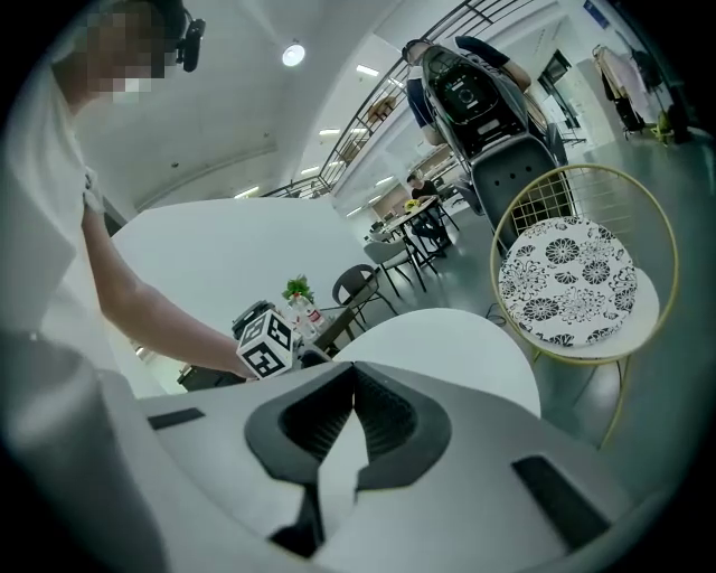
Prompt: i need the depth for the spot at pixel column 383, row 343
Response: The camera is separated from the spot at pixel column 383, row 343 by 42.2 cm.

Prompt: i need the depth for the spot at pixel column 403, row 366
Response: The camera is separated from the spot at pixel column 403, row 366 by 30.8 cm.

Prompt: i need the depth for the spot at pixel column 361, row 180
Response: The camera is separated from the spot at pixel column 361, row 180 by 465.7 cm.

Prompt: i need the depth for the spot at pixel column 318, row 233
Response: The camera is separated from the spot at pixel column 318, row 233 by 315.2 cm.

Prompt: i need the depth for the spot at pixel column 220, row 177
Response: The camera is separated from the spot at pixel column 220, row 177 by 400.5 cm.

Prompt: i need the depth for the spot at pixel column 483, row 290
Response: The camera is separated from the spot at pixel column 483, row 290 by 123.4 cm.

